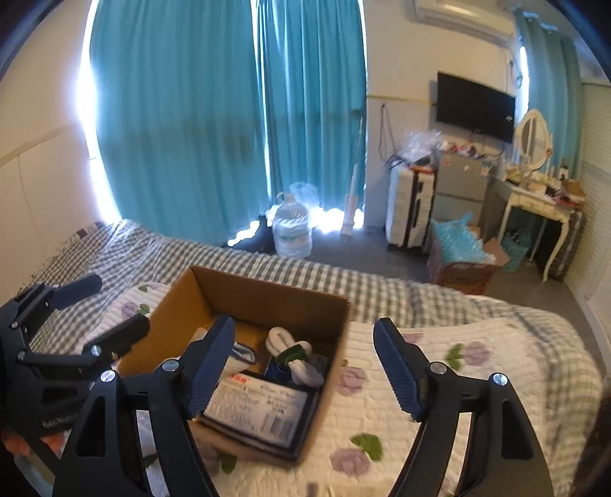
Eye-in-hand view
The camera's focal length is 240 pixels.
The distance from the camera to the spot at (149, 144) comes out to 90.8 centimeters.
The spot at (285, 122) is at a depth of 185.1 centimeters.
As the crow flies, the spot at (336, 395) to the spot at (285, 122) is 210.4 centimeters.
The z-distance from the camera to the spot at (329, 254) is 174.6 centimeters.
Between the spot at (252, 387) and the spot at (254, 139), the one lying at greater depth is the spot at (254, 139).
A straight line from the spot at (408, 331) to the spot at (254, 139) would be 193.9 centimeters long.
